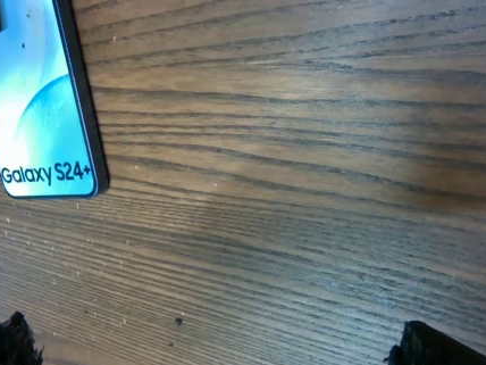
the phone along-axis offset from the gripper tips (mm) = 112
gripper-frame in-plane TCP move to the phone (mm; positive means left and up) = +94, +60
